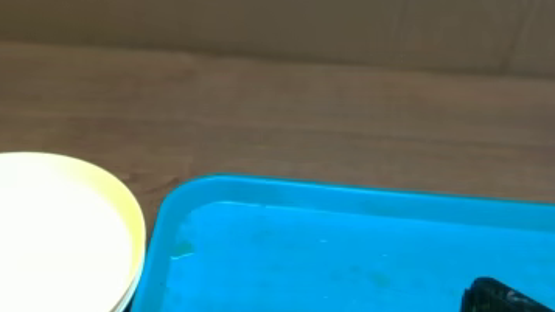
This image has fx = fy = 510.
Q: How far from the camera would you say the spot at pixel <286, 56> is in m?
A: The range from the camera to the spot at pixel <286, 56> is 0.623 m.
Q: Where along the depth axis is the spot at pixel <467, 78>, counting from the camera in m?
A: The estimated depth of the spot at pixel <467, 78> from the camera is 0.619 m.
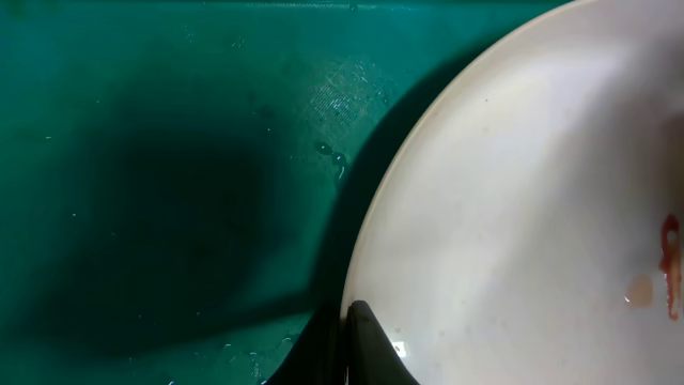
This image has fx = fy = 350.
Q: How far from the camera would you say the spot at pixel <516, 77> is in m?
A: The range from the camera to the spot at pixel <516, 77> is 0.108 m.
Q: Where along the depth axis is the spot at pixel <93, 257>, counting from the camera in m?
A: The estimated depth of the spot at pixel <93, 257> from the camera is 0.089 m.
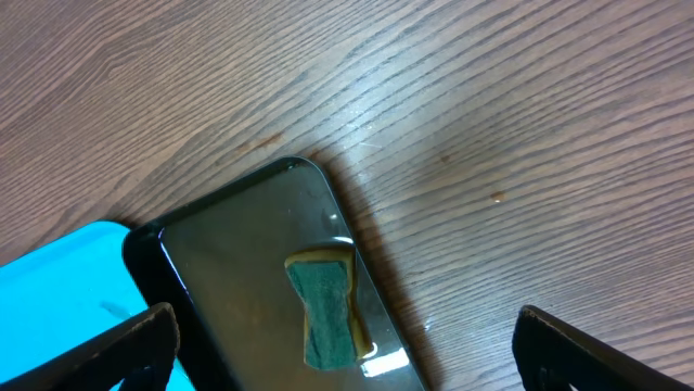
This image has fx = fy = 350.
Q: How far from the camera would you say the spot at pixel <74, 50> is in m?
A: The range from the camera to the spot at pixel <74, 50> is 0.300 m.
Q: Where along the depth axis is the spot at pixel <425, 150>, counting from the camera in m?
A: The estimated depth of the spot at pixel <425, 150> from the camera is 0.264 m.
